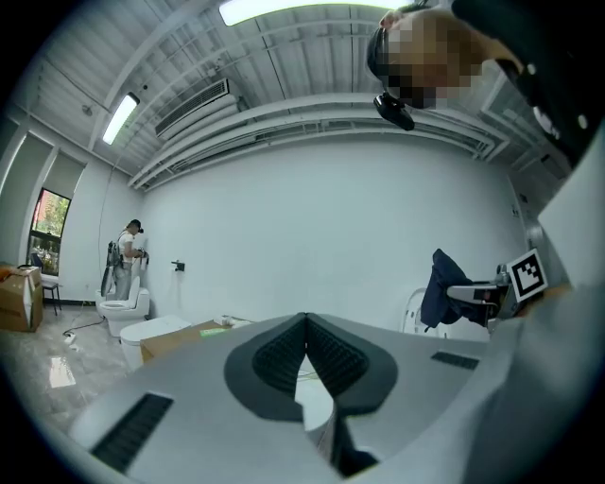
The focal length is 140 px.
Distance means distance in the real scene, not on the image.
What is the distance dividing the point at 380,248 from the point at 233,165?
1.89 metres

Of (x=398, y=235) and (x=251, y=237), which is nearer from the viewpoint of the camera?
(x=398, y=235)

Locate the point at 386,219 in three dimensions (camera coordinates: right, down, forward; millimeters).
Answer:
(692, -196, 1093)

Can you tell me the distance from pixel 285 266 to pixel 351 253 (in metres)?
0.54

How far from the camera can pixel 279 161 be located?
1.44 meters

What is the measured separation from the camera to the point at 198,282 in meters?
1.34

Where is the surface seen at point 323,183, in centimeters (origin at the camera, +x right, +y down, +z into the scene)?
(18.9, -55.5, 127.2)

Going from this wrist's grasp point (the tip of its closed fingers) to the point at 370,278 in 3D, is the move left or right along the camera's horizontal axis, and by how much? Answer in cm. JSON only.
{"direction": "right", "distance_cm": 50.7}

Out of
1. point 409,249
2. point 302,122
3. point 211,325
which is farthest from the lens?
point 302,122

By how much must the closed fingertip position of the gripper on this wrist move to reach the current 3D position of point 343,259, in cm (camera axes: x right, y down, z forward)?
(30.9, 7.6, 99.2)

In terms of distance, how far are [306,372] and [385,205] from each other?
4.552 ft

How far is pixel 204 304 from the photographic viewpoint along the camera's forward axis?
1271 millimetres

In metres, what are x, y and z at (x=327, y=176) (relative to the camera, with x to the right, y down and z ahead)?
(0.230, -0.639, 1.281)

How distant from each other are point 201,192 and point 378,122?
2.25 metres

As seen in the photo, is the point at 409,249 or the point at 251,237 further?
the point at 251,237

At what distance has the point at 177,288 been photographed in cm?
139.2

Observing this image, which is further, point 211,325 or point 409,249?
point 409,249

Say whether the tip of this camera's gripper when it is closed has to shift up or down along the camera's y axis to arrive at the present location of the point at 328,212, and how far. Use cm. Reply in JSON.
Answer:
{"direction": "up", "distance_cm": 32.1}

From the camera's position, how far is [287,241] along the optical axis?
122.6cm

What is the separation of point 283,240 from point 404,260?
3.348 feet

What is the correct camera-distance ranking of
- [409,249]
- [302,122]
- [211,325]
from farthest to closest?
[302,122] → [409,249] → [211,325]

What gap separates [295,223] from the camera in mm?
1247

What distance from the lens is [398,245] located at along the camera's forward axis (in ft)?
3.39

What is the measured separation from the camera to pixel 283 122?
1135mm

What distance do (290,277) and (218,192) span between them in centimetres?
134.2

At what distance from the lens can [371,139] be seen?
1276 millimetres

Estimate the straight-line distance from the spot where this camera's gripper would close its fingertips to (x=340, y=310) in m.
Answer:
1.07
